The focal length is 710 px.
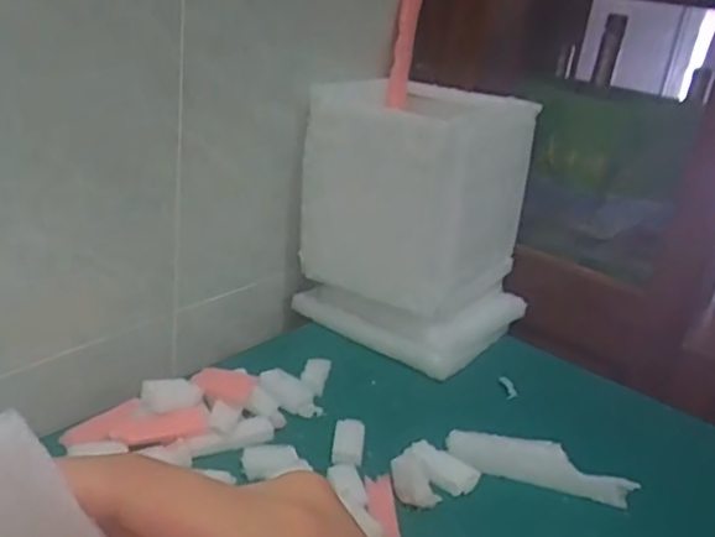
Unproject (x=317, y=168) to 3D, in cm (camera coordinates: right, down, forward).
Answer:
(-4.8, -12.0, 85.8)

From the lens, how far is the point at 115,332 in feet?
2.47

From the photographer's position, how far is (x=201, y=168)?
784 millimetres

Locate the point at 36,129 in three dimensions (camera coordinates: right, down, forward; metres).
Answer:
(-0.274, -0.119, 0.610)

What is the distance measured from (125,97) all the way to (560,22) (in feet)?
2.53

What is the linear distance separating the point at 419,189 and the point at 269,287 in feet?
0.86

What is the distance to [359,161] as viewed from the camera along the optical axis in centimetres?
82.3

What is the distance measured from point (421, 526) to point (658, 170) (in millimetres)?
617

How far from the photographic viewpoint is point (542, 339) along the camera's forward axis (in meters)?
1.01

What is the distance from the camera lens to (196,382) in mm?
726

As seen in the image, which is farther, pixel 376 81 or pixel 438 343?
pixel 376 81

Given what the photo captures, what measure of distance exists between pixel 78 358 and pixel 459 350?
429 mm

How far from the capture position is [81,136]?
0.65 m

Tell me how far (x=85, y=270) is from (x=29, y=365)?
0.10m

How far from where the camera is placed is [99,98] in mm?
653

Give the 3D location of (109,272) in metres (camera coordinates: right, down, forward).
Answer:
(-0.253, 0.004, 0.728)

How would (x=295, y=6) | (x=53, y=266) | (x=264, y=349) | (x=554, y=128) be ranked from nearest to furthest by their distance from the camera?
(x=53, y=266)
(x=295, y=6)
(x=264, y=349)
(x=554, y=128)

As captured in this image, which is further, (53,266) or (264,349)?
(264,349)

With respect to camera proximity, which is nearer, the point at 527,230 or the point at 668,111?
the point at 668,111

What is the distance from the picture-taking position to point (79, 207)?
675mm

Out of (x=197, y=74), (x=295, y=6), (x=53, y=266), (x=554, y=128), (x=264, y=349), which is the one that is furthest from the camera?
(x=554, y=128)

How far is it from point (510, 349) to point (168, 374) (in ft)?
1.38

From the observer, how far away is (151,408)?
0.67 meters
